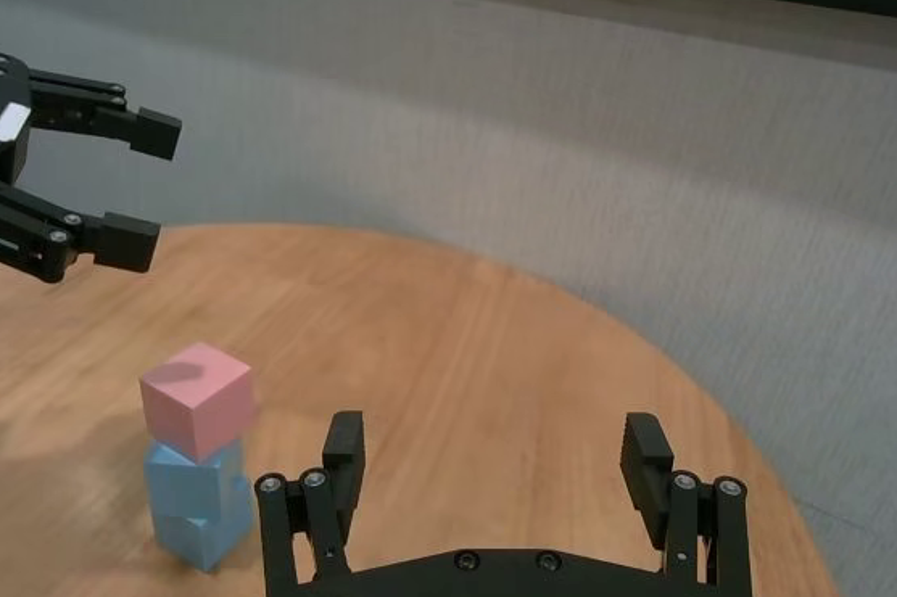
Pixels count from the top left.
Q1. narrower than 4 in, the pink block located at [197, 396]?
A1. yep

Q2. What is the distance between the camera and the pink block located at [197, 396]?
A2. 23.4 cm

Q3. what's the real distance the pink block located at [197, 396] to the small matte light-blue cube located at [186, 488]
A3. 4.7 cm

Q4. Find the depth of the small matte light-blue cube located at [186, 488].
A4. 25.3 cm

